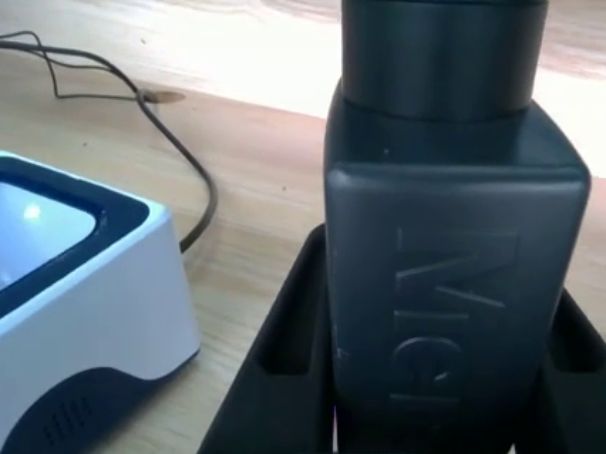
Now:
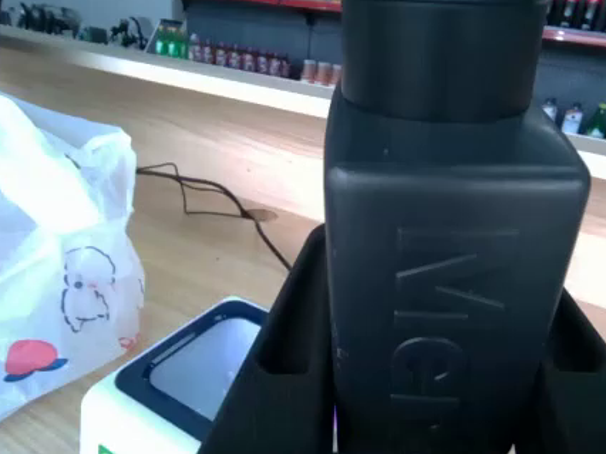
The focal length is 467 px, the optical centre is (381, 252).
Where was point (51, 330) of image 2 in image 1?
out of view
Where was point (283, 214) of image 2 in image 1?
[194, 95]
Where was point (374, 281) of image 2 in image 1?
on the gripper
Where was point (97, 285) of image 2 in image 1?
out of view
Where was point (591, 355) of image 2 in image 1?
on the gripper
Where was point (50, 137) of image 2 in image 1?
out of view
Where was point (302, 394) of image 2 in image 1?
on the gripper
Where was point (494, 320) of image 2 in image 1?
on the gripper
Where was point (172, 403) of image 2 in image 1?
out of view
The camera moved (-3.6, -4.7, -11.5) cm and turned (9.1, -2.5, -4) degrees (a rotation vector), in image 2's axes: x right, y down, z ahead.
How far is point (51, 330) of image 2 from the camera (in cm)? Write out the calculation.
Match in image 1: out of view, so can't triangulate
Depth by eye ~ 27.4 cm
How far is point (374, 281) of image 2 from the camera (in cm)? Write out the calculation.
Match in image 1: it moves with the camera, so can't triangulate
Depth by eye ~ 6.7 cm
